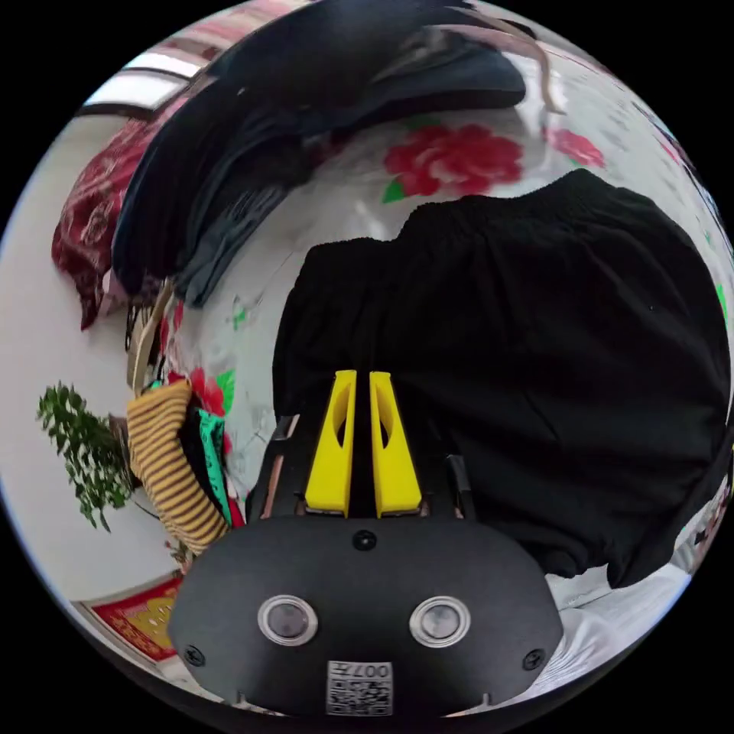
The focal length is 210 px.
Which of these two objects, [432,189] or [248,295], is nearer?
[432,189]

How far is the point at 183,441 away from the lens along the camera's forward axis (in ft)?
0.89

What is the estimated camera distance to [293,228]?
0.844 feet

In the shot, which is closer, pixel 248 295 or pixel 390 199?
pixel 390 199

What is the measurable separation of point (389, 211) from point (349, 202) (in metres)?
0.06

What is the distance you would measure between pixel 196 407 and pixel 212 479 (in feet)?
0.45

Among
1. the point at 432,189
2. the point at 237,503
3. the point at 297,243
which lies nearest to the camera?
the point at 432,189

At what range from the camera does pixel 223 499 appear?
0.30m

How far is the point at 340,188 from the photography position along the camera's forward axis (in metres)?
0.23

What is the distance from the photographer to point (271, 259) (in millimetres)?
273

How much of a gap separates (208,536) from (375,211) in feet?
1.71

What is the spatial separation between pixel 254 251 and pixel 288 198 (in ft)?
0.34

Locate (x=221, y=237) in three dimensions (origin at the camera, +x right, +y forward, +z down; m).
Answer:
(-0.266, 0.285, -0.244)

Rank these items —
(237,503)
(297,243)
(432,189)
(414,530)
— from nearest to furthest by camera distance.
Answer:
1. (414,530)
2. (432,189)
3. (297,243)
4. (237,503)

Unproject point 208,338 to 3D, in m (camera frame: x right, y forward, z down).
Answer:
(-0.316, 0.350, -0.069)

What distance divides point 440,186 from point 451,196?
0.73 inches

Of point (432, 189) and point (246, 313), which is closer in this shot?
point (432, 189)

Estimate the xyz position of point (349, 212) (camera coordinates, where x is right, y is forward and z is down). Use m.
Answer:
(-0.024, 0.220, -0.196)

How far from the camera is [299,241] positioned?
0.826ft

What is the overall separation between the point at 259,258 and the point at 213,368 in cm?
21.5

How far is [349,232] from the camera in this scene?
0.22 m

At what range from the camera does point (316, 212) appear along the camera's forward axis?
24.0cm

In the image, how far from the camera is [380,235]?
20.7 centimetres
